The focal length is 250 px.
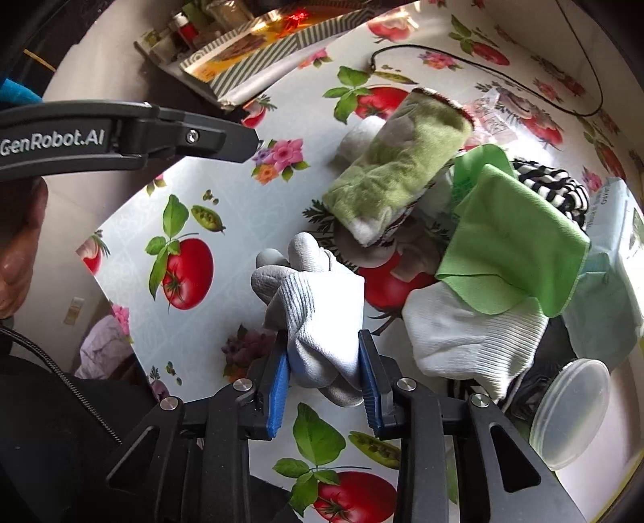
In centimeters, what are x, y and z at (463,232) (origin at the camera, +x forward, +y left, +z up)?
(12.8, -8.4, 2.4)

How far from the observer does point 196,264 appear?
206 millimetres

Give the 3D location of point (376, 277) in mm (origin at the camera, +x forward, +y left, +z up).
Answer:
(168, -38, -3)

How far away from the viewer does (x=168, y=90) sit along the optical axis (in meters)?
0.450

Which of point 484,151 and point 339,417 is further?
point 339,417

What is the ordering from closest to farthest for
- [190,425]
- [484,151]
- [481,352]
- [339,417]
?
[190,425], [481,352], [484,151], [339,417]

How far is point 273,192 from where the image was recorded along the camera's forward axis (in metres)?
0.203

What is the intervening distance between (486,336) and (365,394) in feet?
0.219

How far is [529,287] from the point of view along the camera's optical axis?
9.7cm

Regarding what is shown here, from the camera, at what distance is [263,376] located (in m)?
0.085

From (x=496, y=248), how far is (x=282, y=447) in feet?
0.653

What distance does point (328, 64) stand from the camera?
22.8 cm

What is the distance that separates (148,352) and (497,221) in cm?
31.0

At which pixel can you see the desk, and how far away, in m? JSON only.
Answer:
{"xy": [226, 193], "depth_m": 0.216}

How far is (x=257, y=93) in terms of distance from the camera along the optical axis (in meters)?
0.281

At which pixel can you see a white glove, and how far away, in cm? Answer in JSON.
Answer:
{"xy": [318, 306], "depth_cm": 10.8}

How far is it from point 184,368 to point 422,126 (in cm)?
26.0

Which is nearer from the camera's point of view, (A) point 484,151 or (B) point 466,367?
(B) point 466,367

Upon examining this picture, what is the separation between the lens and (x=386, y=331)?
158mm
